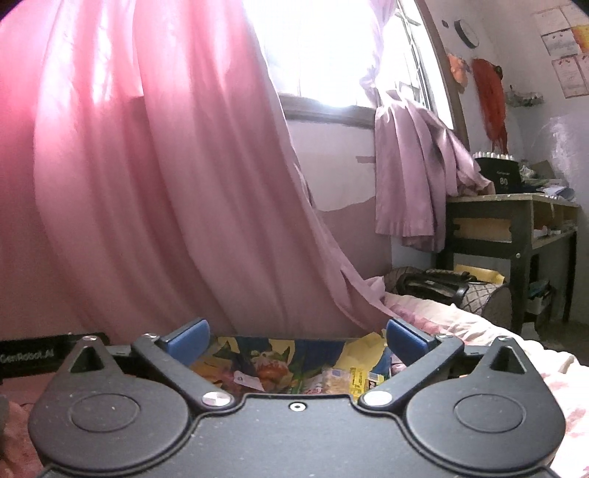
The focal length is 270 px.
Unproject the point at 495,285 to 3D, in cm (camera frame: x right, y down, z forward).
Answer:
(43.4, 7.1, 48.9)

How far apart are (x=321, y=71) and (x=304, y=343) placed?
786mm

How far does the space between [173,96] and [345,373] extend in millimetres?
559

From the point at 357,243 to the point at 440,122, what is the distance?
47.2 cm

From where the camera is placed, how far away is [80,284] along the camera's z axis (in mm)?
406

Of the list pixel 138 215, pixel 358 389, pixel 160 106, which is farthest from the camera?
pixel 138 215

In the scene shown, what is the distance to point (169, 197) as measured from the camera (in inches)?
18.25

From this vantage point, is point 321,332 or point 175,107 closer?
point 175,107

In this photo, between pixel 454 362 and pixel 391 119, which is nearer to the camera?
pixel 454 362

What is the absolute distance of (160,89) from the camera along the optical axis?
1.350 ft

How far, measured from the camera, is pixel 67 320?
1.379 ft

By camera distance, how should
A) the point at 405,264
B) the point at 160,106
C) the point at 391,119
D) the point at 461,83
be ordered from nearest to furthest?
the point at 160,106 < the point at 391,119 < the point at 405,264 < the point at 461,83

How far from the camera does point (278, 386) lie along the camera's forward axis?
379 millimetres

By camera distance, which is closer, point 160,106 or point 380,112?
point 160,106

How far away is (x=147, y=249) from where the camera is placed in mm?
485

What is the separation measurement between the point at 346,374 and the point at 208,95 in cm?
55.9

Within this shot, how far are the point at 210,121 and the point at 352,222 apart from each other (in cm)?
46.2

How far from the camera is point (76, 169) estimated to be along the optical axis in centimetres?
36.6

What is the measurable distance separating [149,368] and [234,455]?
0.147 ft

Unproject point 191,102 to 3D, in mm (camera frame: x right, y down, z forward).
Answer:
(-196, -278, 426)

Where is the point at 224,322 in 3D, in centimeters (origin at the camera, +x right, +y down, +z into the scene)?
(-15.5, 14.5, 55.0)

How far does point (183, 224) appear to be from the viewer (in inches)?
18.30

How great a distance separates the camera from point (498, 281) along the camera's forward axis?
53.8cm
